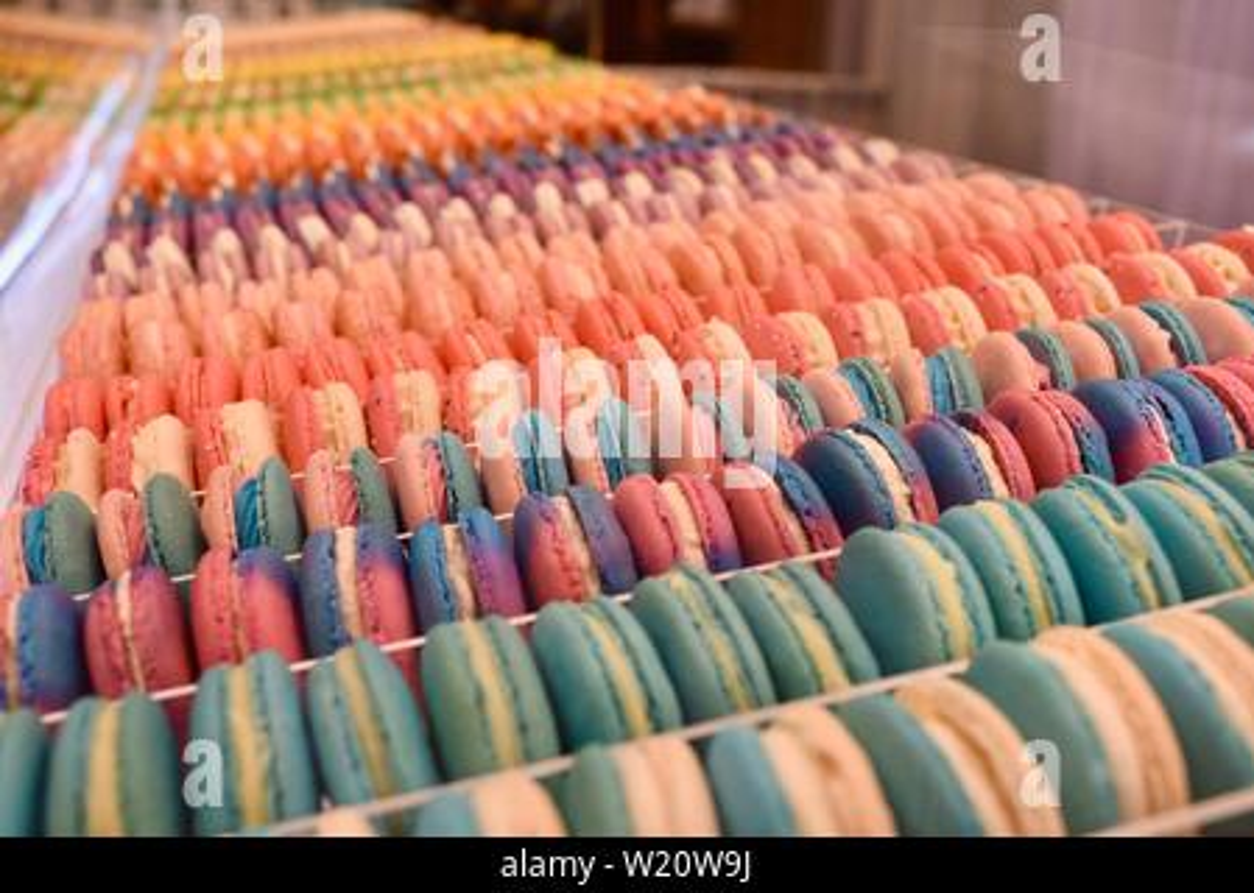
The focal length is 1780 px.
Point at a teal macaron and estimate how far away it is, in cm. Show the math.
Pixel: (1051, 724)
Edge pixels: (995, 643), (1115, 821)
Size in the image = sqrt((1115 - 995)^2 + (821 - 643)^2) = 215 px
Physical size ≈ 4.6 cm
Distance from the camera = focal length * physical size / size in the image = 1780 * 4.6 / 215 = 38.1 cm
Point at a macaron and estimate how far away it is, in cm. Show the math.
Pixel: (1085, 724)
Edge pixels: (1009, 643), (1163, 802)
Size in the image = sqrt((1163 - 1009)^2 + (802 - 643)^2) = 221 px
Physical size ≈ 4.8 cm
Distance from the camera = focal length * physical size / size in the image = 1780 * 4.8 / 221 = 38.7 cm
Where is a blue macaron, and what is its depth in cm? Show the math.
Pixel: (914, 595)
Edge pixels: (847, 539), (976, 648)
Size in the image = sqrt((976 - 847)^2 + (648 - 539)^2) = 169 px
Physical size ≈ 4.0 cm
Distance from the camera = focal length * physical size / size in the image = 1780 * 4.0 / 169 = 42.1 cm
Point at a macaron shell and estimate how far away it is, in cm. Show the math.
Pixel: (1107, 551)
Edge pixels: (1062, 486), (1152, 609)
Size in the image = sqrt((1152 - 1062)^2 + (609 - 486)^2) = 152 px
Physical size ≈ 3.8 cm
Distance from the camera = focal length * physical size / size in the image = 1780 * 3.8 / 152 = 44.5 cm
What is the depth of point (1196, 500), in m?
0.453
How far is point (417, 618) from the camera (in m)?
0.455
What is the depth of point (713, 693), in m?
0.409
